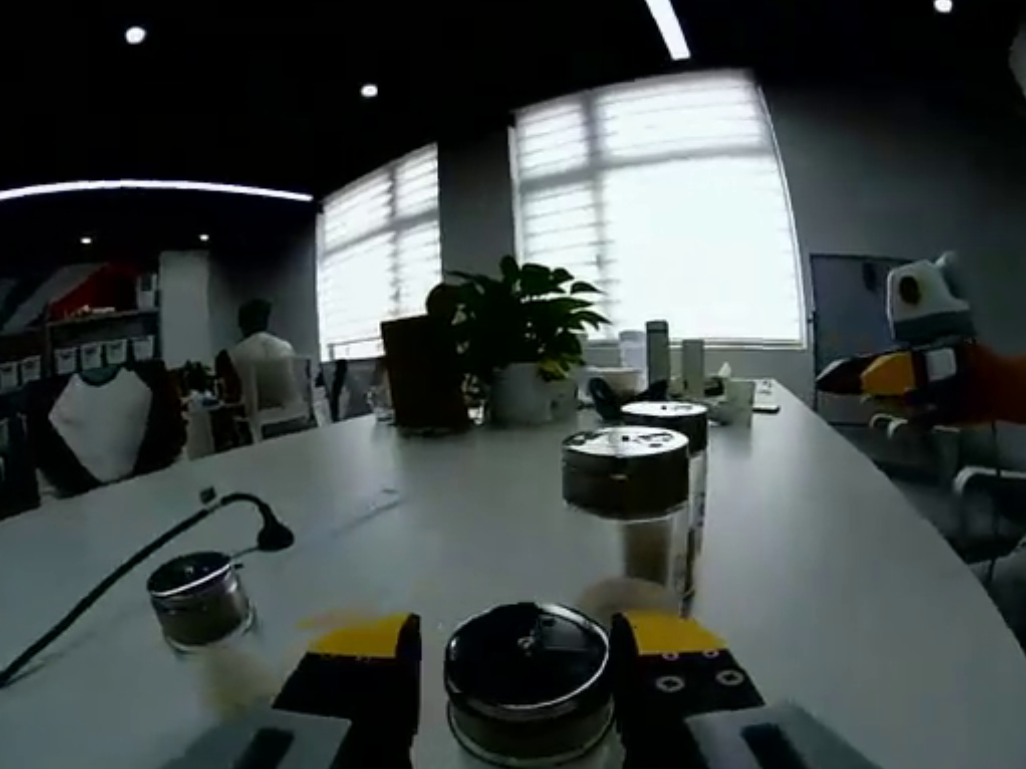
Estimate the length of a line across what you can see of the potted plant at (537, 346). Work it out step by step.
True size ≈ 32.6 cm
Edges: (499, 277), (571, 407)
Apparent size = √((571 − 499)² + (407 − 277)²) = 149 px
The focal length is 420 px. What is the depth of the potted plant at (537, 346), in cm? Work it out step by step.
Depth = focal length × true size / apparent size = 420 × 32.6 / 149 = 91.9 cm
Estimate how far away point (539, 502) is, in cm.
44.2
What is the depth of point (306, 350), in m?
4.00
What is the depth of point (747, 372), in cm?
208.5
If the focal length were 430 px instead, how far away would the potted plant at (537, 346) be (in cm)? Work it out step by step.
Depth = focal length × true size / apparent size = 430 × 32.6 / 149 = 94.1 cm
